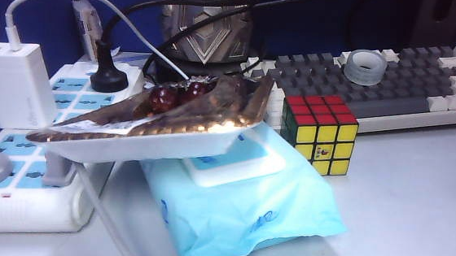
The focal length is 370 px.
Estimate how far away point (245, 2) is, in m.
0.44
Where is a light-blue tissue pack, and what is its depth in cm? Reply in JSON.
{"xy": [217, 224], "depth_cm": 24.0}
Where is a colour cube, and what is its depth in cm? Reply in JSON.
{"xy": [320, 127], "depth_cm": 31.7}
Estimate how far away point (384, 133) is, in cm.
41.0
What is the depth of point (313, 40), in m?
0.60
